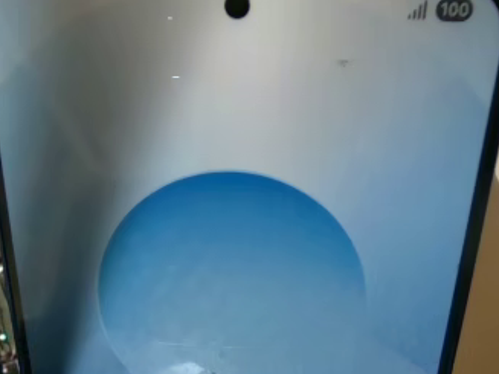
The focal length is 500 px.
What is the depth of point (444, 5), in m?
0.067
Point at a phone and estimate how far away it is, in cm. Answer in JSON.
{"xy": [243, 124], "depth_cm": 7.4}
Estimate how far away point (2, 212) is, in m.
0.080
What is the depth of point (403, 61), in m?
0.069
